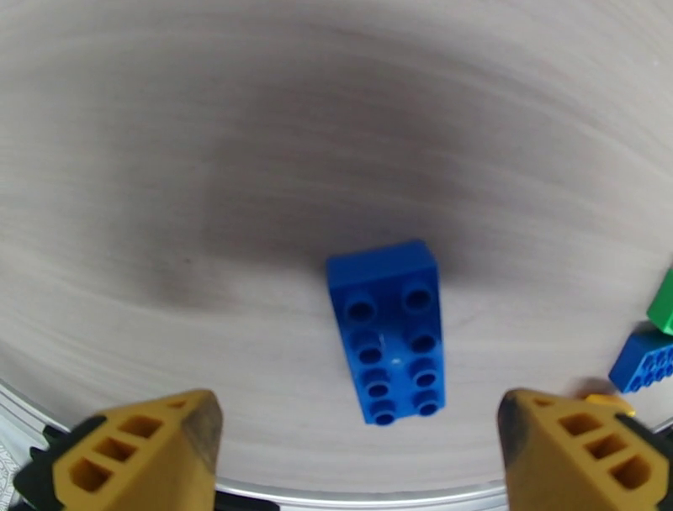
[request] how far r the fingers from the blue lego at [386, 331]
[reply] Estimated at 27 mm.
